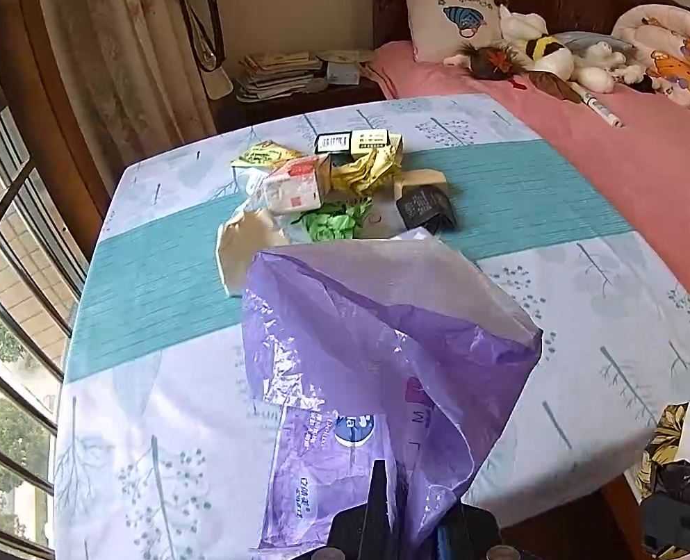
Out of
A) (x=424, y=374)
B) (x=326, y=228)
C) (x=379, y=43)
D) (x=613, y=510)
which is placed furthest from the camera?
(x=379, y=43)

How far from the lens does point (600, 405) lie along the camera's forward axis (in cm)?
27.5

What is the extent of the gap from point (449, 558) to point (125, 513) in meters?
0.299

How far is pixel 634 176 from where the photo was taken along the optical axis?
739 millimetres

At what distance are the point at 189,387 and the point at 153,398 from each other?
3.5 cm

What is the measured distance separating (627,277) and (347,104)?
106.6 centimetres

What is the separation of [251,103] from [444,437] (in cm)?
131.3

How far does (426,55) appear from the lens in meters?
1.226

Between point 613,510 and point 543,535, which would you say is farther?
point 543,535

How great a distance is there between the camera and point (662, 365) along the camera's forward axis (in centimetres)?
29.0

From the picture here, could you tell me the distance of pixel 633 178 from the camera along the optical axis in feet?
2.400

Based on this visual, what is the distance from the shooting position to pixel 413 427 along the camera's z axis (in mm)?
93

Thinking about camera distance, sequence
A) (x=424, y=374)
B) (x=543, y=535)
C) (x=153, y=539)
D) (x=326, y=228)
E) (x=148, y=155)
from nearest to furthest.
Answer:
(x=424, y=374) → (x=153, y=539) → (x=326, y=228) → (x=543, y=535) → (x=148, y=155)

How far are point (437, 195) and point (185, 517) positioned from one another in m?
0.378

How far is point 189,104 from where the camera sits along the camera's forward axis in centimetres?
106.8

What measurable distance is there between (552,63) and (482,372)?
51.94 inches

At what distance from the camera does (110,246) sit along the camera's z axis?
0.503 meters

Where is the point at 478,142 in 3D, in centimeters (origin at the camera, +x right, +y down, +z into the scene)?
(18.1, -20.4, 57.0)

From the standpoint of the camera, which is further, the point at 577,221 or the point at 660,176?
the point at 660,176

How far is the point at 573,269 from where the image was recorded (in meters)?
0.379

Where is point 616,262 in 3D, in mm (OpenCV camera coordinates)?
(278, -31, 381)

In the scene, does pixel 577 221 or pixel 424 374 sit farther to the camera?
pixel 577 221

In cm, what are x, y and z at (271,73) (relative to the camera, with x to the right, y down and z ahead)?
(-24.9, -66.5, 123.9)
